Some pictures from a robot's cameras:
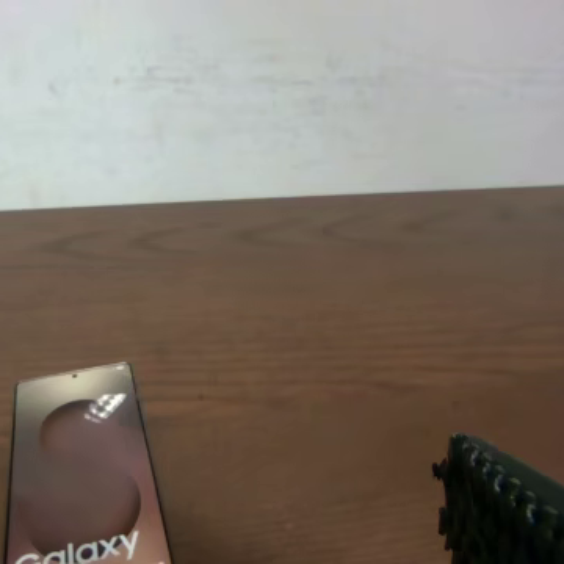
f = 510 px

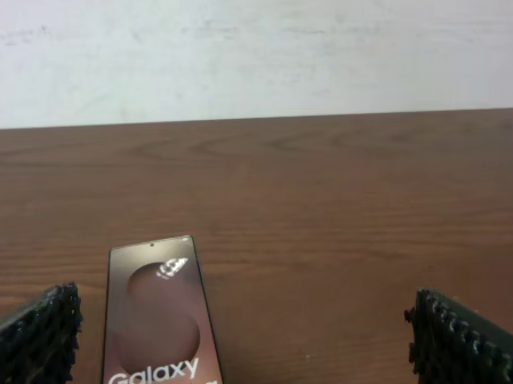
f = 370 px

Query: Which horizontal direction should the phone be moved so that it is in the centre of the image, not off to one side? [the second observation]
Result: right
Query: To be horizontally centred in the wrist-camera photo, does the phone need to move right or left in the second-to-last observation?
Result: right
